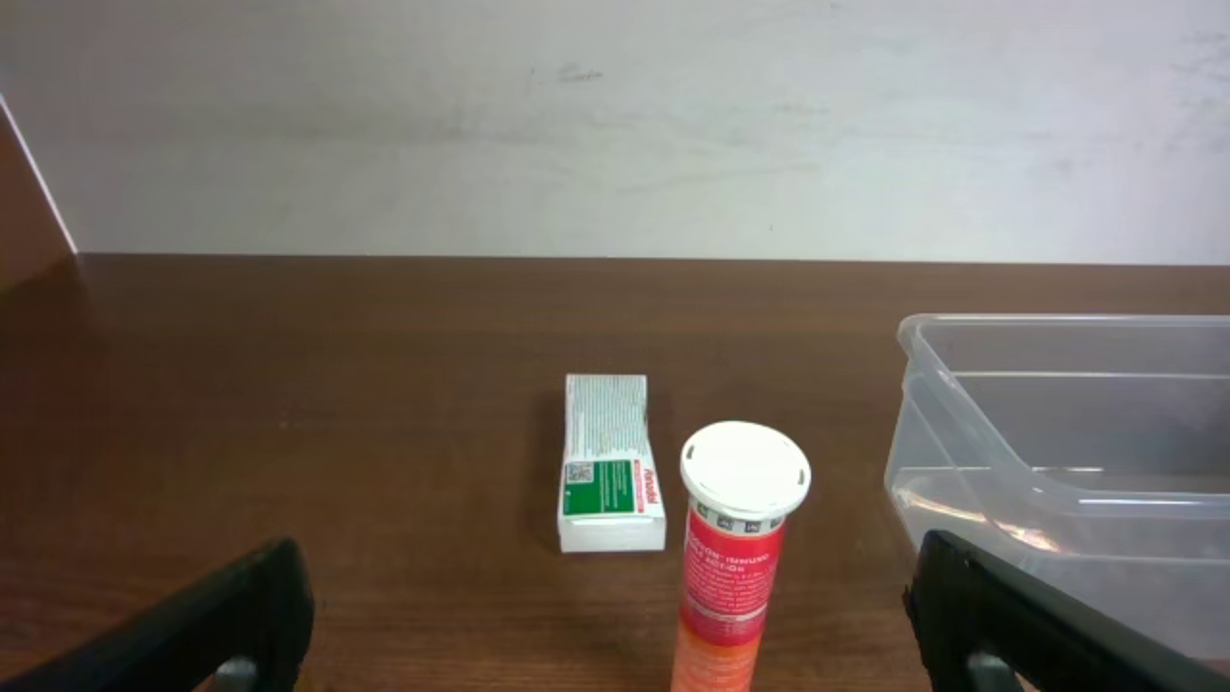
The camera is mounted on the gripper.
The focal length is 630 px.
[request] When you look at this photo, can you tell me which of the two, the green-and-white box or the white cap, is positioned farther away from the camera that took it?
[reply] the green-and-white box
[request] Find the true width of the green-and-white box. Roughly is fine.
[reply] about 2 inches
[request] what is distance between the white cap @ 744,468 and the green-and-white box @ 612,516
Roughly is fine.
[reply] about 6 inches
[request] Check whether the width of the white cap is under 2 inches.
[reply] yes
